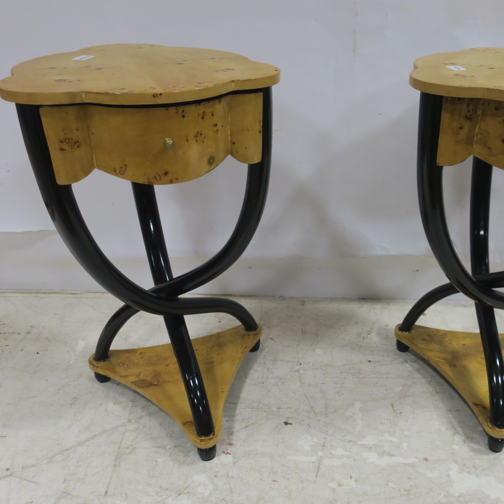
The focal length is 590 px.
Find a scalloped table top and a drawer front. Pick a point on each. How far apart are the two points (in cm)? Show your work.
Scalloped table top: pixel (133, 75), depth ≈ 86.1 cm
Drawer front: pixel (154, 138), depth ≈ 83.7 cm
Offset in the image plane ≈ 10.3 cm
Depth offset = 86.1 − 83.7 = 2.4 cm
Distance = √(offset in the image plane² + depth offset²) = √(10.3² + 2.4²) = 10.6 cm
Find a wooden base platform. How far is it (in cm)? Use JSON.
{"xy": [169, 382], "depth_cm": 114.1}
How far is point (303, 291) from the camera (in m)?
1.535
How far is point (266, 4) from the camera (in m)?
1.221
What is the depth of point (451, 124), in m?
0.912
